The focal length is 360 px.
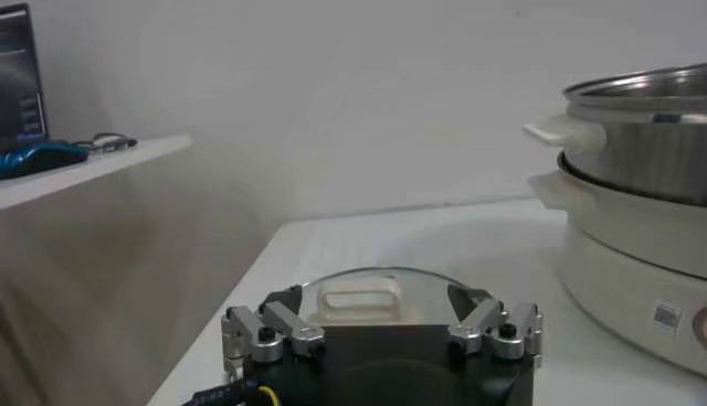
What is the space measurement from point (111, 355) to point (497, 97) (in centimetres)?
114.1

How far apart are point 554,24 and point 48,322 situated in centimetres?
135.0

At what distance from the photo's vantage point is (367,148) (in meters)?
0.697

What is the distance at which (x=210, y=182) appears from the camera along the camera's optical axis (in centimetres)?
76.2

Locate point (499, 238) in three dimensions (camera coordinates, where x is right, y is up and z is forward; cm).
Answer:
(21.8, -4.9, 55.2)

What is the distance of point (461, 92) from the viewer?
25.36 inches

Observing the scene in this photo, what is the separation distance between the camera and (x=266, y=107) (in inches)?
27.35

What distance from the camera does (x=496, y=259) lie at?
0.497 m

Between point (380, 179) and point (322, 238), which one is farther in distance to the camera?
point (380, 179)

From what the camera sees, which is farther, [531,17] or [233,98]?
[233,98]

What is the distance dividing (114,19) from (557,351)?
87.3 cm

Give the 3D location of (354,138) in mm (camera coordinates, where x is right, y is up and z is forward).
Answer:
(-6, 130, 695)

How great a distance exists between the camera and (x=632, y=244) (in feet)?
0.945

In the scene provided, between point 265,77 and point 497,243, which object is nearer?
point 497,243

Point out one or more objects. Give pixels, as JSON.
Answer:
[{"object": "lid", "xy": [365, 276]}]

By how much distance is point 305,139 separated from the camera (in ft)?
2.317

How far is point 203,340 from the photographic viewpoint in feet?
1.355

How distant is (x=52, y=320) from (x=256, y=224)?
670 millimetres
